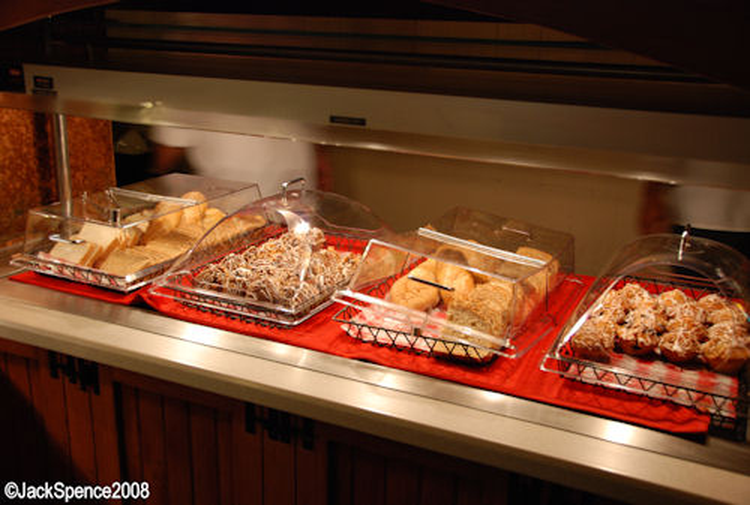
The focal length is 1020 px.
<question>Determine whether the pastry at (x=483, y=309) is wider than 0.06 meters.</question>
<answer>Yes.</answer>
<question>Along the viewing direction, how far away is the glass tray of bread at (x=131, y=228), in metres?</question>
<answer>2.62 meters, roughly.</answer>
